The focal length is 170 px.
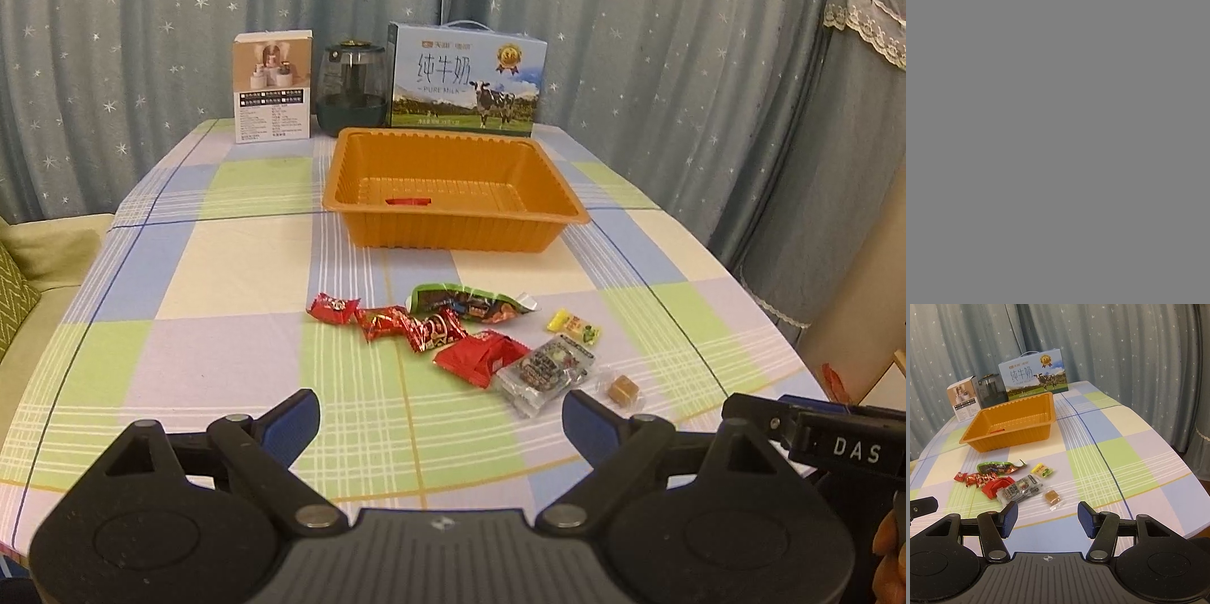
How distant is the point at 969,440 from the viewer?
0.416m

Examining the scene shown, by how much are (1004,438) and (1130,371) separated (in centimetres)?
97.0

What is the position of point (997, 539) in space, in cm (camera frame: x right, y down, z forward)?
(-2.6, 3.6, 6.4)

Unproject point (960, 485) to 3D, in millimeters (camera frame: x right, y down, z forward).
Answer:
(-247, 75, 372)

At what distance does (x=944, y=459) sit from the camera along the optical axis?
0.489 metres

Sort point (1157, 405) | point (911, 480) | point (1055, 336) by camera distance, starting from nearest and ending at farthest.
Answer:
point (911, 480)
point (1055, 336)
point (1157, 405)

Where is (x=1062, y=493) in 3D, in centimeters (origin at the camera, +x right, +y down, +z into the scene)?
(0.6, 7.1, 30.9)

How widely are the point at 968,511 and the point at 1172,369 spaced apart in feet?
4.315

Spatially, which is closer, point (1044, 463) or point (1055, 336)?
point (1044, 463)

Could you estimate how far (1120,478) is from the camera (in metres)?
0.310

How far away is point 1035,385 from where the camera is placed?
72.4cm

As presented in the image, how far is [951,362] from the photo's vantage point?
74.3 cm

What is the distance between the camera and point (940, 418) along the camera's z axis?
3.023ft

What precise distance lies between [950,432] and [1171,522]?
83.6 cm

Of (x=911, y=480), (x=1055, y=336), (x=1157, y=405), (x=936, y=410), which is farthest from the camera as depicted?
(x=1157, y=405)

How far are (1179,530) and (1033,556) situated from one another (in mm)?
257

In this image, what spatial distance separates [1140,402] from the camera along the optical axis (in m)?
1.146

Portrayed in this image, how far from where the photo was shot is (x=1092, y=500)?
285 millimetres

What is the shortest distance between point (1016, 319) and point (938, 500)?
0.858 m

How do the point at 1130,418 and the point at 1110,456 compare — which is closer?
the point at 1110,456

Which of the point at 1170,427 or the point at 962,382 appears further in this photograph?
the point at 1170,427

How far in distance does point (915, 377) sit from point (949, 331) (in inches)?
14.22

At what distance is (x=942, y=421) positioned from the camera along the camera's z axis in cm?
94.0
